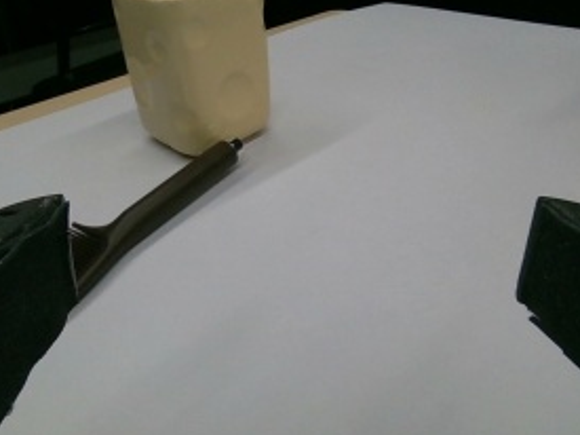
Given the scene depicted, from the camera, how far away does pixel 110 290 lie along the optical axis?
227 mm

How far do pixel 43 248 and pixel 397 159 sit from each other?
0.271 m

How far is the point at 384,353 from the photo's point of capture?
0.639 feet

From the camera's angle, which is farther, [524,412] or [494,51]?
[494,51]

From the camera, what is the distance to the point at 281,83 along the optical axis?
0.439 metres

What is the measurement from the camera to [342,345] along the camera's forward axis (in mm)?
198

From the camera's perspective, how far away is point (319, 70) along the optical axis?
462mm

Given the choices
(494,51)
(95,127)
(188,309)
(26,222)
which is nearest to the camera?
(26,222)

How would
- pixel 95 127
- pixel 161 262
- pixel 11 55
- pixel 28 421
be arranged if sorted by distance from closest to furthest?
pixel 28 421
pixel 161 262
pixel 95 127
pixel 11 55

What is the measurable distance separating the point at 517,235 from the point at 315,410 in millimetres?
150

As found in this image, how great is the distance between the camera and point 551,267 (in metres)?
0.081

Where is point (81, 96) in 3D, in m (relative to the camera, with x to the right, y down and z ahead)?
(-0.237, -0.137, 0.502)

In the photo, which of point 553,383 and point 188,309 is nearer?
point 553,383

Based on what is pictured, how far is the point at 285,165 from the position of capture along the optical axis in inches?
12.51

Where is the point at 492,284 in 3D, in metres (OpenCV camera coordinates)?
(0.096, 0.032, 0.224)

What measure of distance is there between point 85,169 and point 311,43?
0.321m

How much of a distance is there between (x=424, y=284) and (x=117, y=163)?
23.0 centimetres

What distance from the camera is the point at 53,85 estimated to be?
1.094 meters

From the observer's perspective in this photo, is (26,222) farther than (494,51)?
No

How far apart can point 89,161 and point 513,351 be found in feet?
0.974

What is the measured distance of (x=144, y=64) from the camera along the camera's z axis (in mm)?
301

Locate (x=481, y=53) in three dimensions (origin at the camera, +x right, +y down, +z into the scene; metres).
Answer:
(0.198, -0.169, 0.481)

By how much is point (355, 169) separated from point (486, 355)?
0.497ft
